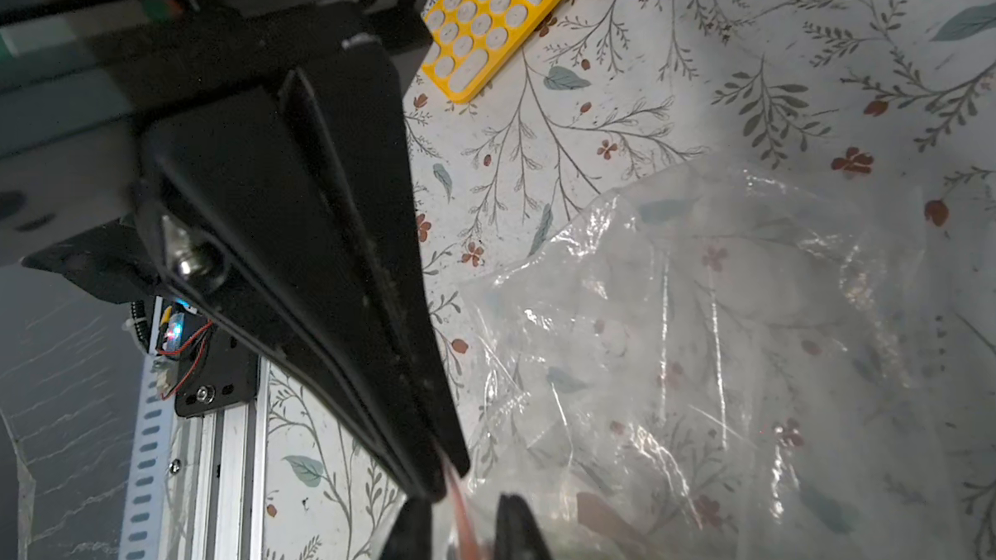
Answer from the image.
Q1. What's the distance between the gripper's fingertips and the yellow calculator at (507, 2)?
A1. 359 mm

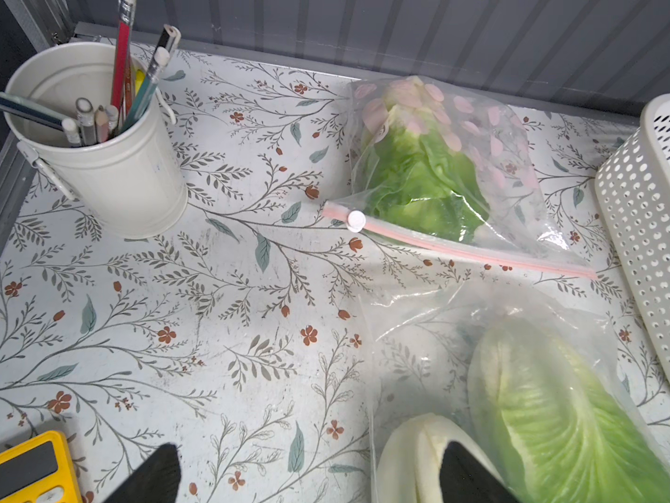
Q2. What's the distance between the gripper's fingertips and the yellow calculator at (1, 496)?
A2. 248 mm

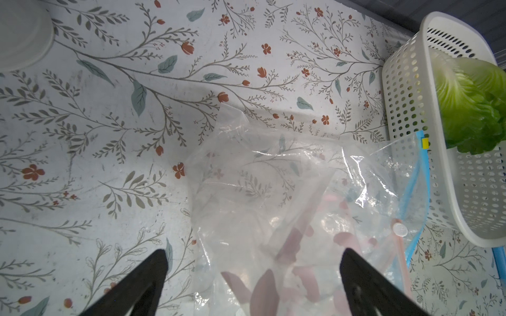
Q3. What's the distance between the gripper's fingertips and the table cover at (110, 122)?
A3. 201 mm

